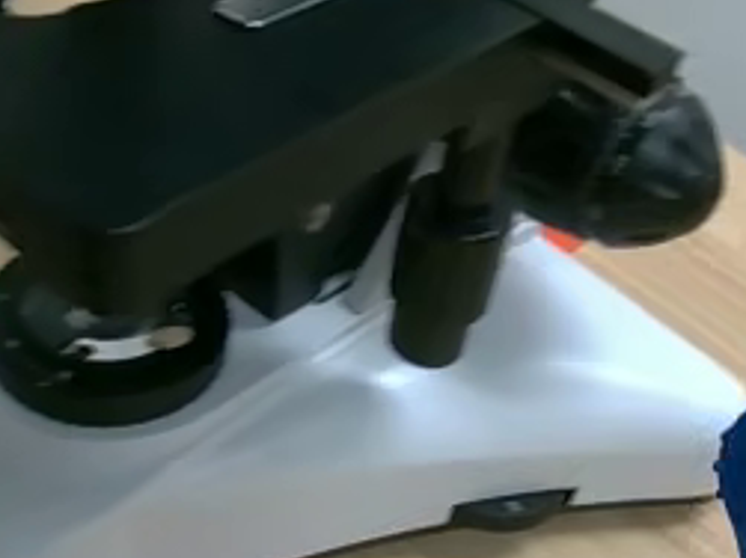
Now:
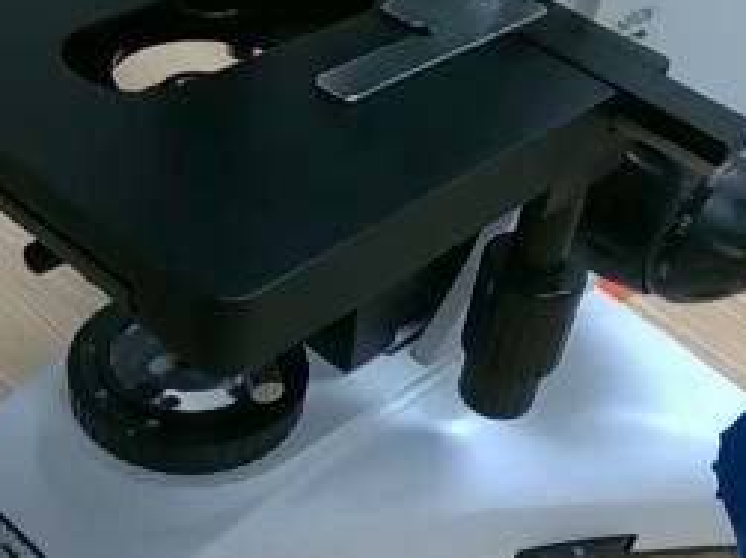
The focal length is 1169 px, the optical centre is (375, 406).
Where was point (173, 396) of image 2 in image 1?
[87, 345]
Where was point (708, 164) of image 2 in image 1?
[634, 96]
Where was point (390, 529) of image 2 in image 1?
[320, 484]
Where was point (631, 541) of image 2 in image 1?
[569, 495]
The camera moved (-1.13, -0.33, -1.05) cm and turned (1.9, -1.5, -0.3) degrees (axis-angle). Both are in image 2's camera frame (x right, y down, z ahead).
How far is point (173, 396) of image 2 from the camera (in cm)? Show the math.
Same point in image 1: (87, 345)
Lens distortion: small
Corrected for the turn = (87, 345) rotated by (-1.9, 1.5, 0.3) degrees = (120, 383)
Disparity in x = 120 - 173 = -53 px
Pixels from centre = 120 - 375 = -255 px
Depth = (focal length × move right - pixels from centre × move ahead) / disparity = (1169 × (-1.13) - (-255) × (-1.05)) / (-53) = (-1320.97 - 267.75) / (-53) = -1588.72 / (-53) = 30.0 cm
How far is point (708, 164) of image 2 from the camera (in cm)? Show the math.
Same point in image 1: (634, 96)
Lens distortion: small
Corrected for the turn = (634, 96) rotated by (-1.9, 1.5, 0.3) degrees = (666, 137)
Disparity in x = 666 - 708 = -42 px
Pixels from centre = 666 - 375 = 291 px
Depth = (focal length × move right - pixels from centre × move ahead) / disparity = (1169 × (-1.13) - 291 × (-1.05)) / (-42) = (-1320.97 - (-305.55)) / (-42) = -1015.42 / (-42) = 24.2 cm
